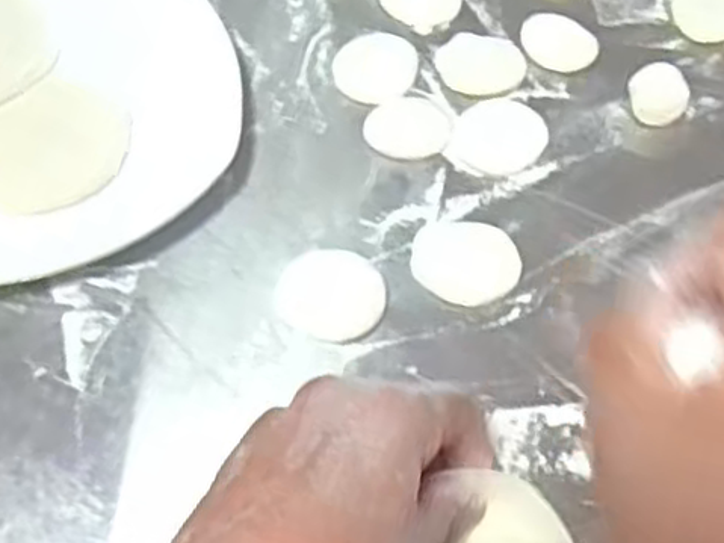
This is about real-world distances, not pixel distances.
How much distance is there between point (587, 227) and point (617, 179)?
3.0 cm

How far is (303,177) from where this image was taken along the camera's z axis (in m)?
0.438

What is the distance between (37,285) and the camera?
41.1 cm

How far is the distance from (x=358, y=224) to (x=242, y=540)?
0.630ft

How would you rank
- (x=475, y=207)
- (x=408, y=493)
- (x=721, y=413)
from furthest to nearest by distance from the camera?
(x=475, y=207), (x=408, y=493), (x=721, y=413)

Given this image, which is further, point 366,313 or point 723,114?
point 723,114

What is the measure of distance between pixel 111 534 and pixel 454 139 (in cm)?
22.0

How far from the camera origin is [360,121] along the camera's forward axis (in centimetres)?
45.4

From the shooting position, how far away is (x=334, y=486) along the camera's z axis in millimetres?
273

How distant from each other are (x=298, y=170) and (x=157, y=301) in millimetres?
85

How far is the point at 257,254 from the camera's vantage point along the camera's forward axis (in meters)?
0.417

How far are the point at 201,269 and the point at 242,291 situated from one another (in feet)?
0.067

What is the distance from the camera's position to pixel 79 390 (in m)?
0.389

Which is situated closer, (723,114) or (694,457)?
(694,457)

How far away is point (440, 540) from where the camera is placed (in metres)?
0.306

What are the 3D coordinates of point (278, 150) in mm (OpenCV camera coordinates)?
(-37, -54, 445)

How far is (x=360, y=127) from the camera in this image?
1.483 ft

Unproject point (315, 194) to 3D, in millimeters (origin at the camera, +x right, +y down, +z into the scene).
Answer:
(-20, -33, 433)

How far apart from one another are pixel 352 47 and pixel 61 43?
13.6 cm

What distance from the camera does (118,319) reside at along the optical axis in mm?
405

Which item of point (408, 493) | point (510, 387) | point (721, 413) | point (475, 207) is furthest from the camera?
point (475, 207)

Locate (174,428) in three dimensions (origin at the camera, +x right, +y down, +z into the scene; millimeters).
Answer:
(-71, 59, 377)

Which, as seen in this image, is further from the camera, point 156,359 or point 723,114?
point 723,114
